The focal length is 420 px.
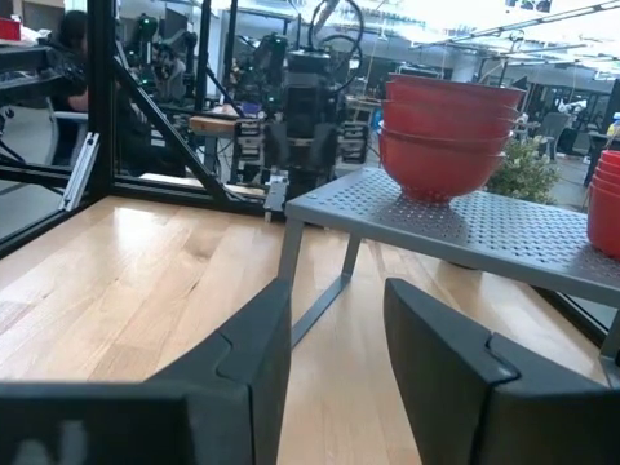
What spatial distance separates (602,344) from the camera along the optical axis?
0.558 meters

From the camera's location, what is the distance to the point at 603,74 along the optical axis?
12.453 ft

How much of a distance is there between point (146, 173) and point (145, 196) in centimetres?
7.0

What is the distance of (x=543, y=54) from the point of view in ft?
12.607

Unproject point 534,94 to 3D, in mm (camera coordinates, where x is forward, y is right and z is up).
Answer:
(3918, 2061, 1267)

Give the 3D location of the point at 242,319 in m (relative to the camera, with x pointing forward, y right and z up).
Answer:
(0.079, -0.013, -0.016)

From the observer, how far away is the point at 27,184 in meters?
0.784

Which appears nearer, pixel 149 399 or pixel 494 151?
pixel 149 399

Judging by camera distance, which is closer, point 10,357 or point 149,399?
point 149,399

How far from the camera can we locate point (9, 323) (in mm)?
391

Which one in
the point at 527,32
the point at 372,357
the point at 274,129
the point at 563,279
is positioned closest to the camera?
the point at 563,279

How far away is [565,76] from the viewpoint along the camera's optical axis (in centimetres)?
385.6

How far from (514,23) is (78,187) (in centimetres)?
420.4

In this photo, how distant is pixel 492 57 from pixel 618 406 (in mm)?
4504

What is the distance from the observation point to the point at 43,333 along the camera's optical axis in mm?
386

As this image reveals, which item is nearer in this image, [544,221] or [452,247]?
[452,247]

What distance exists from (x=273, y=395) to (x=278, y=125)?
0.538m

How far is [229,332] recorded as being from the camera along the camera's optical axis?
73mm

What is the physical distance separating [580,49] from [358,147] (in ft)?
13.872

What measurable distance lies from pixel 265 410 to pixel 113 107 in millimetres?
782

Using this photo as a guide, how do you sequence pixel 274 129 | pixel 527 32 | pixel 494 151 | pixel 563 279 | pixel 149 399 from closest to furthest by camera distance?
pixel 149 399 < pixel 563 279 < pixel 494 151 < pixel 274 129 < pixel 527 32

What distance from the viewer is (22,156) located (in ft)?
2.683

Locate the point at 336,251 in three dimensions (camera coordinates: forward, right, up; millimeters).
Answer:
(712, 44, -32)
